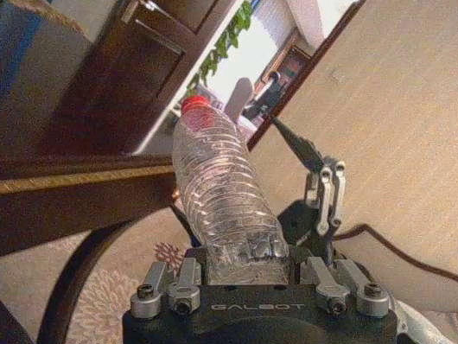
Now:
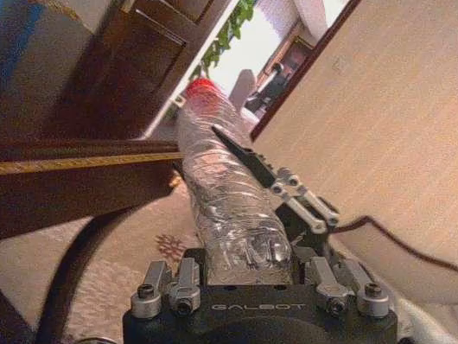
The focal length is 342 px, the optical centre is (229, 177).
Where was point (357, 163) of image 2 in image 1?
[354, 172]
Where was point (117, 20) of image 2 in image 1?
[117, 30]
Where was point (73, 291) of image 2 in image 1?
[74, 300]
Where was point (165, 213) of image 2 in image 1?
[163, 222]
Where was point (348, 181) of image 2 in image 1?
[345, 189]
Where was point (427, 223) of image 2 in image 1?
[423, 231]
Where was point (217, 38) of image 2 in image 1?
[215, 47]
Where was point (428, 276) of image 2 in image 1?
[425, 283]
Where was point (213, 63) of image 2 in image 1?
[211, 72]
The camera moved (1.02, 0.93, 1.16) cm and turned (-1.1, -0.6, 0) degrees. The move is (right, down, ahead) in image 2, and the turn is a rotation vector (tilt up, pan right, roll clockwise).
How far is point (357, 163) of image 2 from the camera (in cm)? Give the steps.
Match in image 1: (354, 172)
Lens distortion: small
With the camera's turn undone = (354, 172) rotated by (1.1, 0.6, 0) degrees = (358, 165)
Parallax in y = 165 − 163 = 2 px, too small to triangulate
Depth ≈ 226.7 cm
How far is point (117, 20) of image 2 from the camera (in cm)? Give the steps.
Match in image 1: (117, 30)
Lens distortion: small
With the camera's turn undone = (117, 30) rotated by (1.1, 0.6, 0) degrees = (120, 23)
Parallax in x = 120 − 117 = 3 px, too small to triangulate
Depth ≈ 206.6 cm
